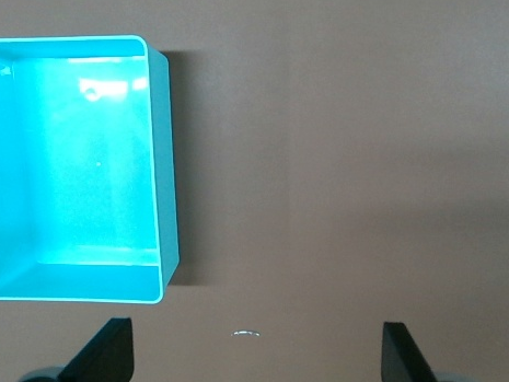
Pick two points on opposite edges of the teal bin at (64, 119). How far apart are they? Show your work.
True size: about 32.3 cm
Opposite edges: (55, 38), (69, 300)
Size in pixels = sqrt((69 - 55)^2 + (300 - 38)^2) = 262 px
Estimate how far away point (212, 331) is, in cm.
64.5
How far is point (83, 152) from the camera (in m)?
0.603
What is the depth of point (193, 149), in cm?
59.3
